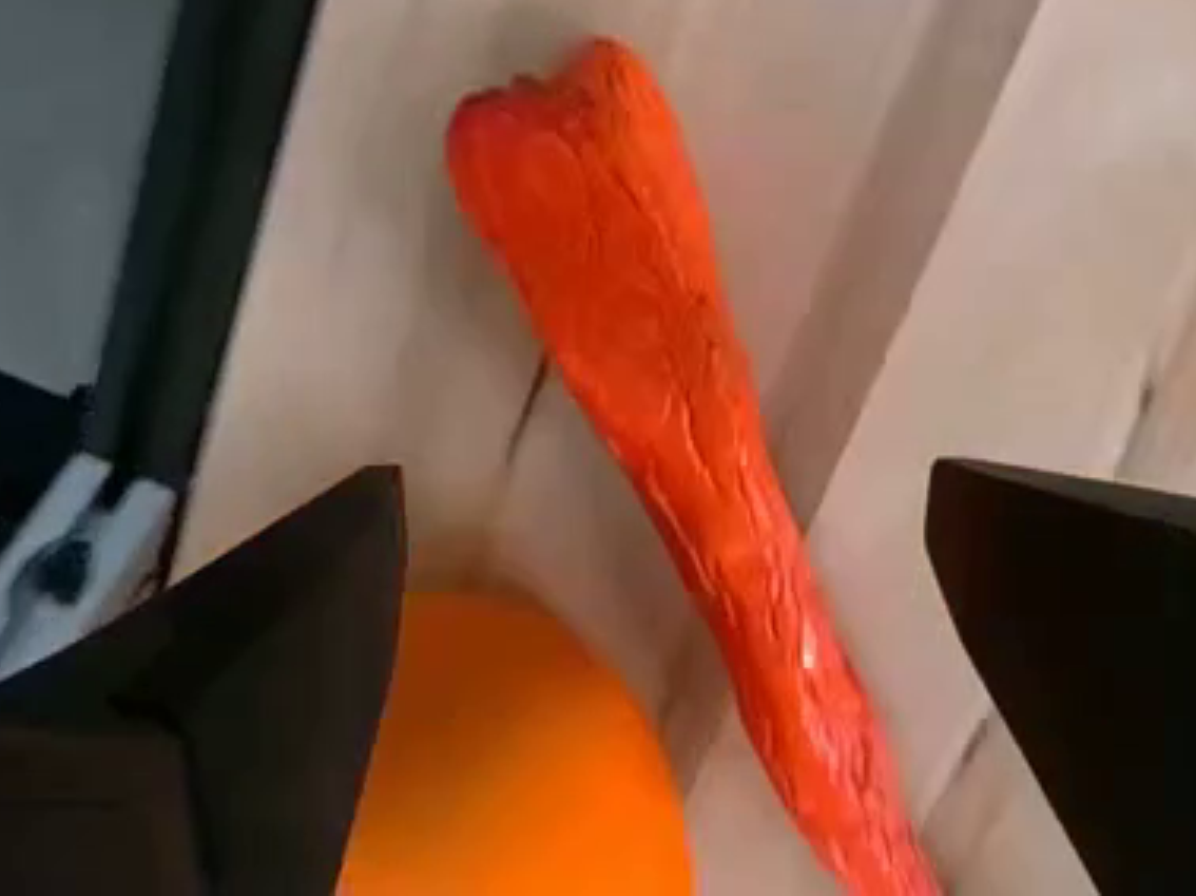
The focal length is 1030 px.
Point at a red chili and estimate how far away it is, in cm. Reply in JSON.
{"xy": [574, 182], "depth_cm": 13.4}
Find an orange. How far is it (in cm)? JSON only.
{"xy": [488, 694], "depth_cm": 14.0}
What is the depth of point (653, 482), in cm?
14.5
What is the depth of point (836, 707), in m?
0.15
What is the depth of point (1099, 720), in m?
0.08
